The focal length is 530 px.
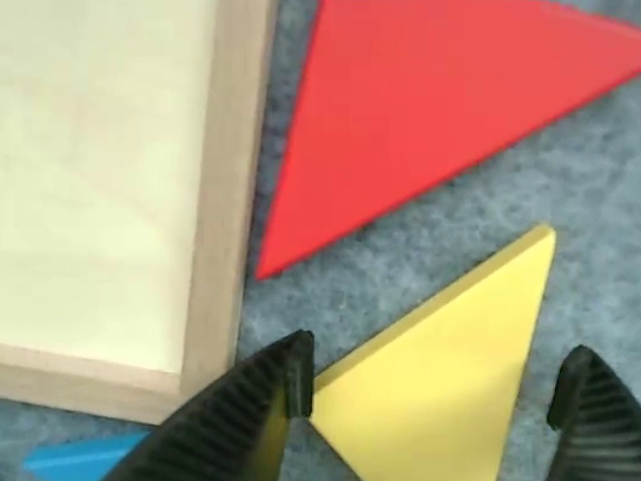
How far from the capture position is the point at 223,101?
0.349ft

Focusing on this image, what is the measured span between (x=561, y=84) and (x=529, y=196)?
2.5 cm

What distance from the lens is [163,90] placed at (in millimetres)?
111

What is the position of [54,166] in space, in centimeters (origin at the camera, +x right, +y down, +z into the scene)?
(-5.7, -1.6, 11.9)

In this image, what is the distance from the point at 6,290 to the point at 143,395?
40 mm

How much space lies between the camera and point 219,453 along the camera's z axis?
0.283 feet

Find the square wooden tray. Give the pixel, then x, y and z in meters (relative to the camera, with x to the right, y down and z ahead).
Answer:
(222,199), at (-0.020, -0.008, 0.112)

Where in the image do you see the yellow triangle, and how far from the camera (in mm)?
(453, 425), 119 mm

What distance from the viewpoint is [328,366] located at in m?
0.129

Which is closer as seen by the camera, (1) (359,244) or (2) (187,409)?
(2) (187,409)

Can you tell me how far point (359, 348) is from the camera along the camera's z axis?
0.123 meters

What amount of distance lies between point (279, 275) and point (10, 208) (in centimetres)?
6.2

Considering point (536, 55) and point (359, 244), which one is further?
point (359, 244)

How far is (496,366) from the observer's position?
11.4 centimetres

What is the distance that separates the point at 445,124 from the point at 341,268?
0.132ft

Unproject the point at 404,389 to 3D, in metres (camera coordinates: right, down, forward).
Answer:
(0.019, 0.033, 0.118)

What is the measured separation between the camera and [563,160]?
0.112m

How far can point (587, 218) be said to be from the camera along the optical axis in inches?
4.52
